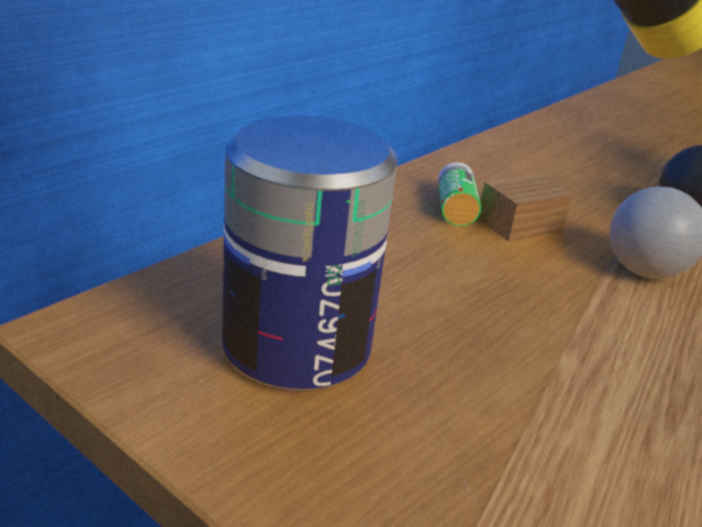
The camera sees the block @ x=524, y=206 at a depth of 49cm.
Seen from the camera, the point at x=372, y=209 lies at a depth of 31cm.
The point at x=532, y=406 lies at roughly 36cm from the camera.
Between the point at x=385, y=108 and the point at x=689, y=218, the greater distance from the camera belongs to the point at x=385, y=108.
